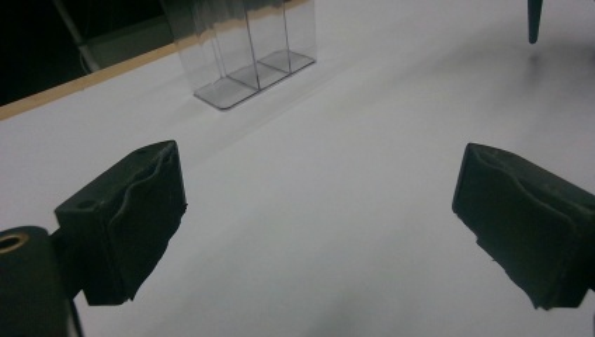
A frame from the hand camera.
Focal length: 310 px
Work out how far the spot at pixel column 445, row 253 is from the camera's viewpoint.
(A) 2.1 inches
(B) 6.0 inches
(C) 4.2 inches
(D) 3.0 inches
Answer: (B) 6.0 inches
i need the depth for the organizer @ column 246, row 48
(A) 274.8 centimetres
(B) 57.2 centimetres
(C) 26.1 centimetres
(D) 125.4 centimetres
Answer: (C) 26.1 centimetres
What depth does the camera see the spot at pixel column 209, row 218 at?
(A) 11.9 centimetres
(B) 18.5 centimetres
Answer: (B) 18.5 centimetres
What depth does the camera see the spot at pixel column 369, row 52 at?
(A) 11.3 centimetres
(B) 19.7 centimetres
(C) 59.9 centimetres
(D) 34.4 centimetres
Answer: (D) 34.4 centimetres
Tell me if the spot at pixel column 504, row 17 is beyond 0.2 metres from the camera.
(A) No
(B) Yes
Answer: (B) Yes
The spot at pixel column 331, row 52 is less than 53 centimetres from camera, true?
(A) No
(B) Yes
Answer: (B) Yes
